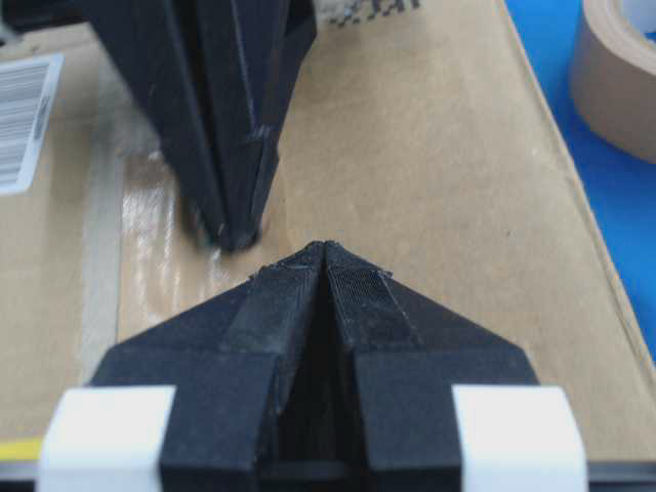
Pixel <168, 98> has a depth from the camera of 13 centimetres.
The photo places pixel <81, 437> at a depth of 6 centimetres.
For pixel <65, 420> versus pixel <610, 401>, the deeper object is pixel <610, 401>.
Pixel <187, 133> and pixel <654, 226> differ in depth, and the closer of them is pixel <187, 133>.
